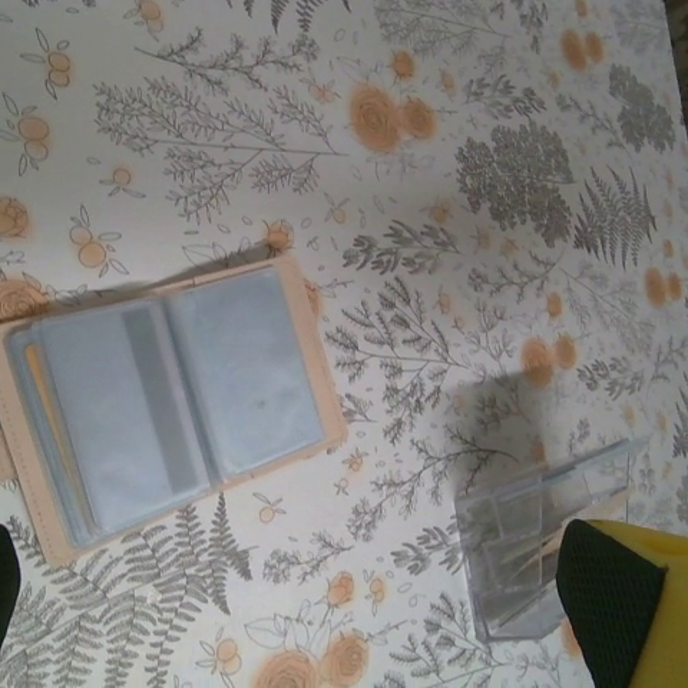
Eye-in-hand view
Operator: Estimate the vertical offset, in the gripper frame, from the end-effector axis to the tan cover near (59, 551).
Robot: Down 10.9 cm.
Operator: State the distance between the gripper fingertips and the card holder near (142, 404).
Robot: 17.2 cm.
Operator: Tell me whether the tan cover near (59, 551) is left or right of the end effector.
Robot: Left.
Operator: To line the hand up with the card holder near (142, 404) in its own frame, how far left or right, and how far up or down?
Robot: Left 6.3 cm, then down 6.4 cm.
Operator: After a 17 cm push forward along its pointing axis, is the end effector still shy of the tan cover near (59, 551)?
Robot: No.
